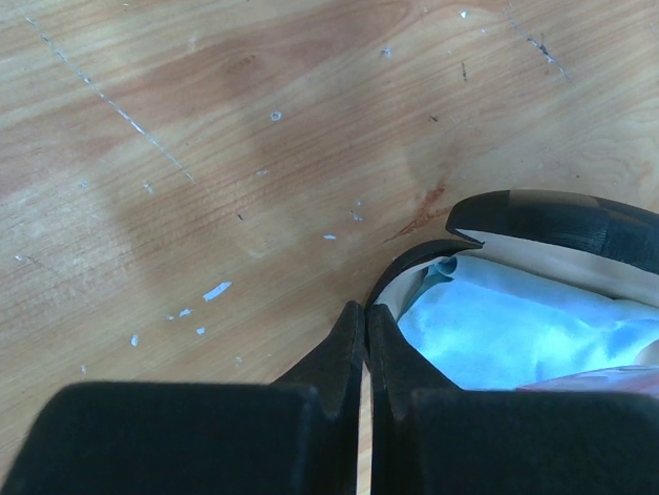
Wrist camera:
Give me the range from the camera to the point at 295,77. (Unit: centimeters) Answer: about 13.0 centimeters
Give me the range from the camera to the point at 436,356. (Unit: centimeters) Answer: about 16.7 centimeters
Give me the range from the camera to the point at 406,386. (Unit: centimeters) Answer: about 7.9 centimeters
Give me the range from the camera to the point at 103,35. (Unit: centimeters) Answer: about 11.3 centimeters
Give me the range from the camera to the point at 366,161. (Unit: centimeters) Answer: about 14.3 centimeters
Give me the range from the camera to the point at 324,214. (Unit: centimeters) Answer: about 14.3 centimeters
